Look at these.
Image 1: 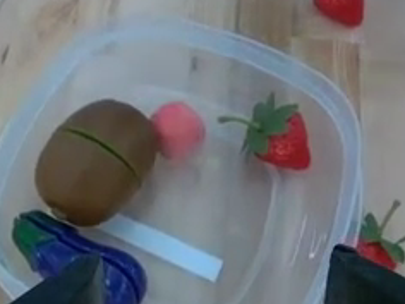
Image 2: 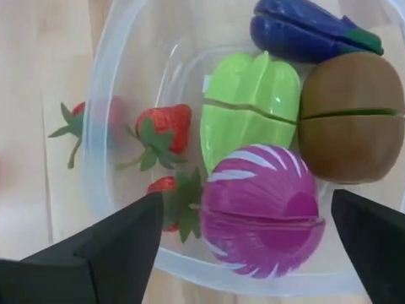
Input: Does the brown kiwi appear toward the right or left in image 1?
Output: Left
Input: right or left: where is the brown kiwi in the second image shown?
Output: Right
